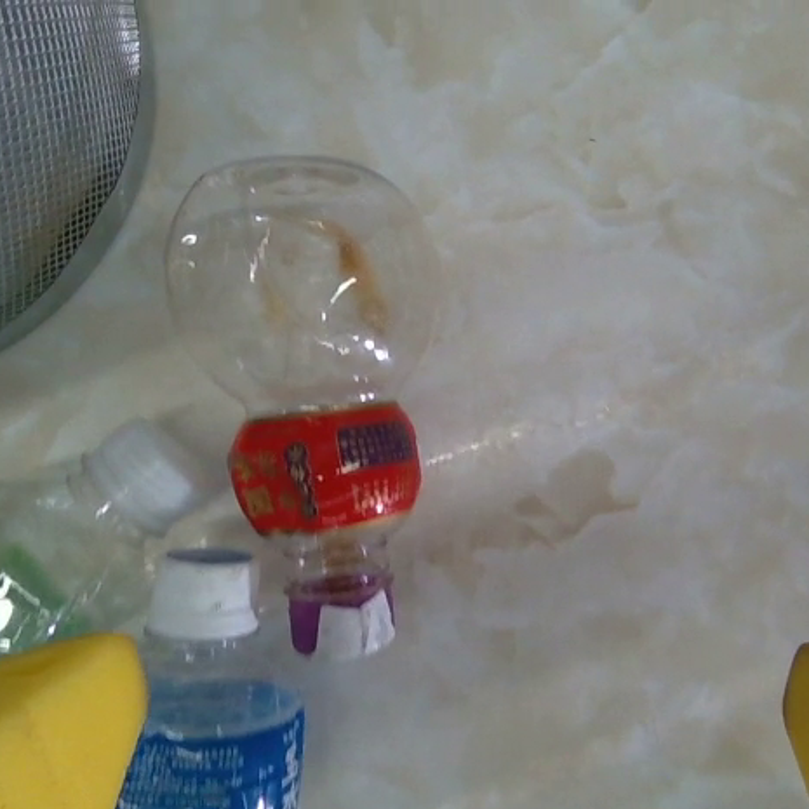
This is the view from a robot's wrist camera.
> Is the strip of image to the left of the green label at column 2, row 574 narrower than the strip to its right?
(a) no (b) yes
b
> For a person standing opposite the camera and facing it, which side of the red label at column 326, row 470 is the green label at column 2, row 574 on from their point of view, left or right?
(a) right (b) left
a
